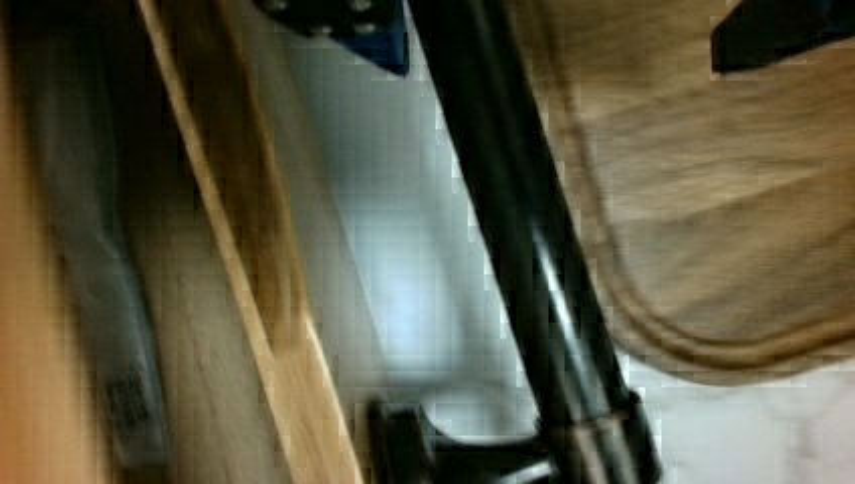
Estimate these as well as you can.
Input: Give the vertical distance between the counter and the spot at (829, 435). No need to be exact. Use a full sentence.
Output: The spot at (829, 435) is 0 centimeters above the counter.
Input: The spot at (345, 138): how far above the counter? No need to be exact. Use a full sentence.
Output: Measured up from the counter, the spot at (345, 138) is at 0 centimeters.
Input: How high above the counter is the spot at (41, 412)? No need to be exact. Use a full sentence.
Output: Relative to the counter, the height of the spot at (41, 412) is 13 centimeters.
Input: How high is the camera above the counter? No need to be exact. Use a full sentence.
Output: The camera is 23 centimeters above the counter.
